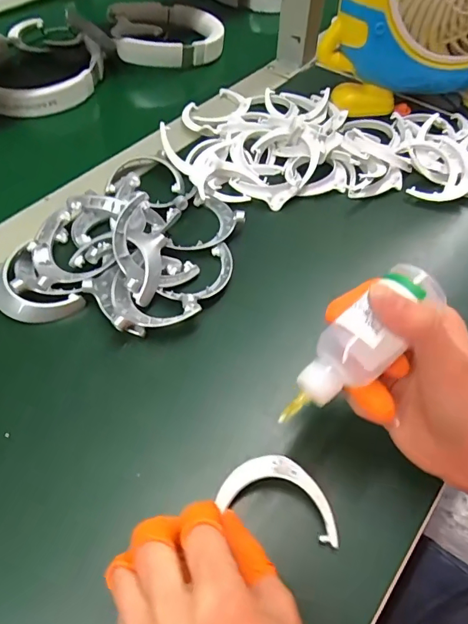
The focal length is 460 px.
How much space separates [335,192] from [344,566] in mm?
306

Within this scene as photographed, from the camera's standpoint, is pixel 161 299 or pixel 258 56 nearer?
pixel 161 299

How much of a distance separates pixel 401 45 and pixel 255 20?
0.352m

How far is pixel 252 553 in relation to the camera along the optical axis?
0.234 m

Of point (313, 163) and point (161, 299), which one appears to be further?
point (313, 163)

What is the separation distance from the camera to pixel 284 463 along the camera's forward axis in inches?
10.95

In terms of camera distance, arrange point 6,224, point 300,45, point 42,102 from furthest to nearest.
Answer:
point 300,45, point 42,102, point 6,224

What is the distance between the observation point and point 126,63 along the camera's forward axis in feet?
1.836

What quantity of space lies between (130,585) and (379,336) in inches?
6.38

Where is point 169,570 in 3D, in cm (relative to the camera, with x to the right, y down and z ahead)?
(-2.8, 11.0, 20.0)

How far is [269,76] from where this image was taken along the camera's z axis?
562mm

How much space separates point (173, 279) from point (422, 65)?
13.82 inches

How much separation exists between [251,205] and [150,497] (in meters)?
0.255

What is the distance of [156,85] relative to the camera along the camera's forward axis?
0.576 metres

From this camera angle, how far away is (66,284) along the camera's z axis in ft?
1.155

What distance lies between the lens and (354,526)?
27.7cm

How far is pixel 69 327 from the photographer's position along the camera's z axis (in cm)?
33.7

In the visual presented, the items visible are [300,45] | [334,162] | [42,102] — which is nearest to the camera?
[334,162]

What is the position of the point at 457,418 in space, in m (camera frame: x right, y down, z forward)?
(0.109, 0.052, 0.228)

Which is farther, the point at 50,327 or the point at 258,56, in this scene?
the point at 258,56

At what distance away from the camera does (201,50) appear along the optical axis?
0.566 m

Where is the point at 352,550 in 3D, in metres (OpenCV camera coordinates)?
(0.068, 0.137, 0.270)

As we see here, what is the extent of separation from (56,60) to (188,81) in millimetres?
187
